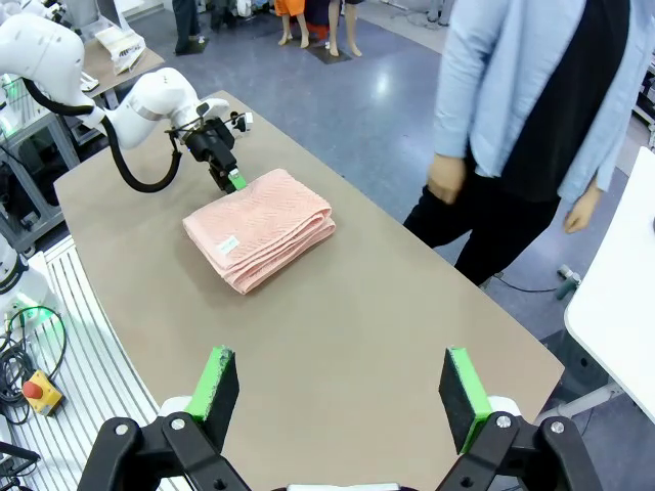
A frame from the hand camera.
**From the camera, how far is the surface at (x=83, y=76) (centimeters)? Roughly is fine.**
141

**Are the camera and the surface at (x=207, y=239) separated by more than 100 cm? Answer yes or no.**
No.

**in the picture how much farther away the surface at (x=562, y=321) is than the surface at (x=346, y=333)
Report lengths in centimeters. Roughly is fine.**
97

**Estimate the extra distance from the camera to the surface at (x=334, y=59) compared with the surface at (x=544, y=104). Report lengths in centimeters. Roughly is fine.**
246

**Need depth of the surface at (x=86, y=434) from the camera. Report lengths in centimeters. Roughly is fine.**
60

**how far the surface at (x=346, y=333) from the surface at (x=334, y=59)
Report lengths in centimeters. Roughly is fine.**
304

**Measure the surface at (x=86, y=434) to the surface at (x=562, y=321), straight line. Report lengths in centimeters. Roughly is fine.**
198

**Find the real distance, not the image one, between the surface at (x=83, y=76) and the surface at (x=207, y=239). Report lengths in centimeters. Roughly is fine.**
154

